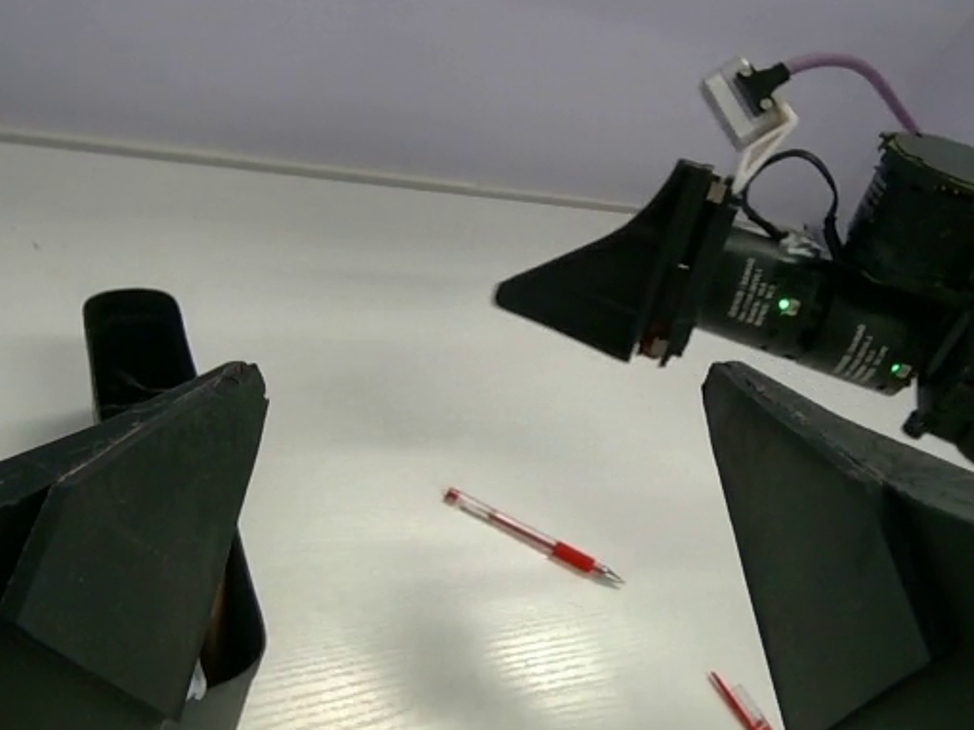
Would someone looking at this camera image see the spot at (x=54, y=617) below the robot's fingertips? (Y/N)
Y.
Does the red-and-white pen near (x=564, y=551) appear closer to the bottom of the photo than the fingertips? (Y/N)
Y.
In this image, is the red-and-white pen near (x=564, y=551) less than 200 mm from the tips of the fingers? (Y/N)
N.
